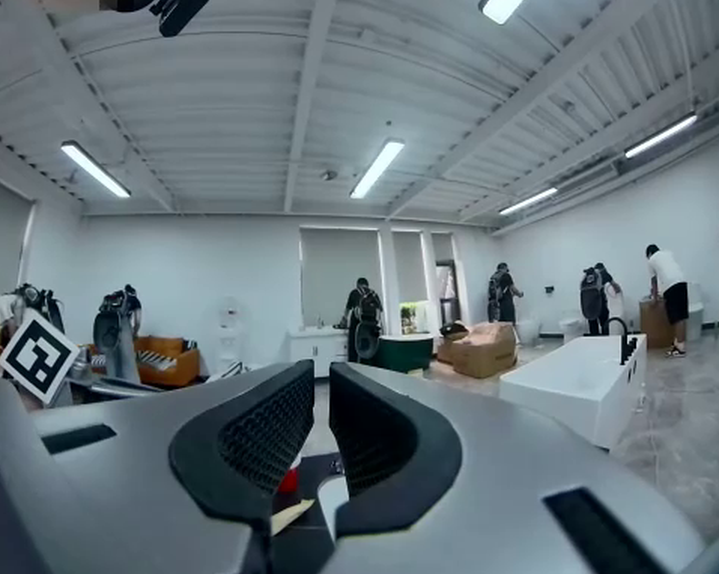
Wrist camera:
<question>Can you estimate how far the spot at pixel <274, 247> is from the spot at pixel <333, 220>?
Options: 0.4 ft | 0.9 ft | 1.8 ft | 3.7 ft</question>
<answer>3.7 ft</answer>
<question>Is distance camera to the spot at pixel <342, 310> smaller than 6 ft?
Options: Yes | No</question>
<answer>No</answer>
<question>I want to know how far the spot at pixel <274, 247> is from the camera.
Options: 11.3 ft | 17.0 ft</question>
<answer>11.3 ft</answer>
<question>Camera distance of the spot at pixel <333, 220>?
Options: 27.6 ft | 132.9 ft | 12.6 ft | 60.6 ft</question>
<answer>12.6 ft</answer>
